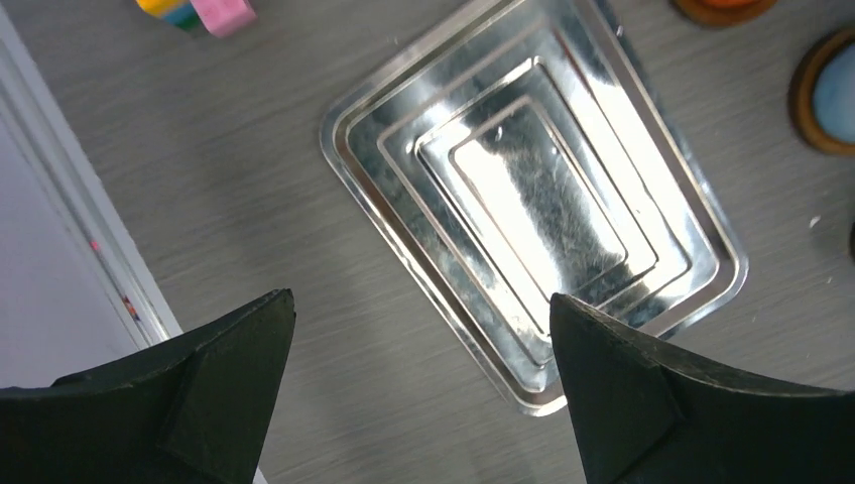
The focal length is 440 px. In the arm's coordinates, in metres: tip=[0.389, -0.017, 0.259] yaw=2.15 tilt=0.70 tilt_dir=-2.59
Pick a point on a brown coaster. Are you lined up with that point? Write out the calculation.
Brown coaster: pixel (818, 61)
Where the gripper would land if it went straight down: (417, 216)
Gap right in the image ≈ 0.334 m
Gap up in the image ≈ 0.132 m
Image right, in the arm's axes = (cos(yaw), sin(yaw)) = (cos(2.15), sin(2.15)) = (-0.547, 0.837)
Image up, in the arm's axes = (-sin(yaw), cos(yaw)) = (-0.837, -0.547)
Move = gap right · image right + gap up · image up = 0.334 · (-0.547, 0.837) + 0.132 · (-0.837, -0.547) = (-0.293, 0.207) m
Target = tip + move = (0.389, -0.017) + (-0.293, 0.207) = (0.096, 0.190) m
Distance to move = √((-0.293)² + 0.207²) = 0.359 m
Lined up (within 0.02 m)? 0.359 ≥ 0.02, so no
